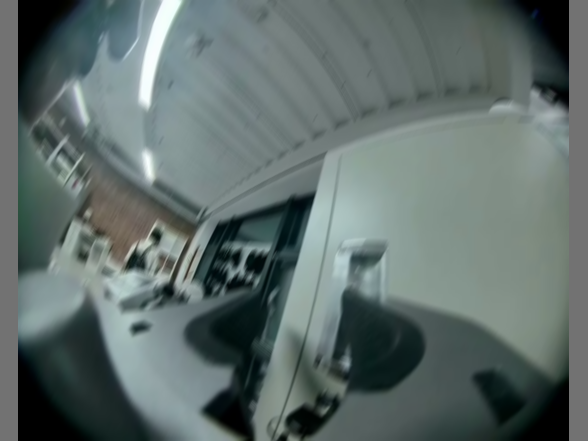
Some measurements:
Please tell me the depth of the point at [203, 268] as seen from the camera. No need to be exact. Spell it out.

eight feet

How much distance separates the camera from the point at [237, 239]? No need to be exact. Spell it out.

eight feet

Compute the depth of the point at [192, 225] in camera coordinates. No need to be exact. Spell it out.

twelve feet

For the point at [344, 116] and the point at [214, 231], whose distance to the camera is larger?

the point at [214, 231]

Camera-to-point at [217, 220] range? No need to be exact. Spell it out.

eleven feet

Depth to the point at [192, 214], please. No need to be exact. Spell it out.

twelve feet

